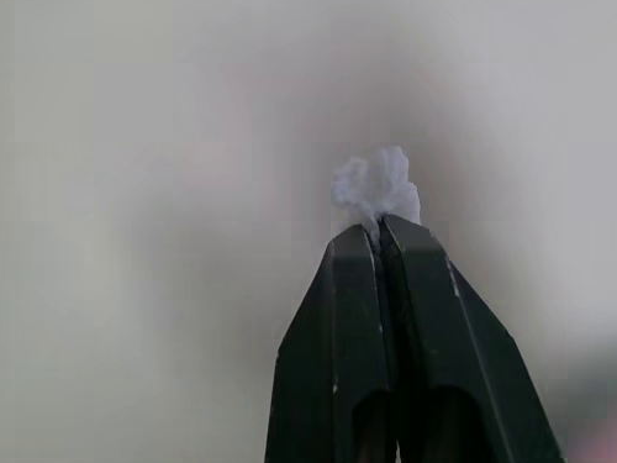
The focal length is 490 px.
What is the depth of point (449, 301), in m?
0.066
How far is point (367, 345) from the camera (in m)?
0.061
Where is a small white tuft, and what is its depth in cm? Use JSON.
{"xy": [376, 184], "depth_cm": 9.9}
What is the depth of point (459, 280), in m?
0.071
